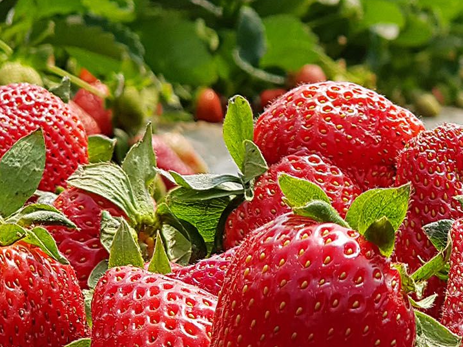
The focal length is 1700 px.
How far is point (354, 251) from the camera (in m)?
0.26
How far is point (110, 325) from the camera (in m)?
0.30
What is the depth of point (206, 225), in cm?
35.8
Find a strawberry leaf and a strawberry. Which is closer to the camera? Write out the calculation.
Strawberry leaf: at (18, 174), depth ≈ 34.0 cm
Strawberry: at (305, 320), depth ≈ 26.0 cm
Comparison: 26.0 < 34.0
Answer: strawberry
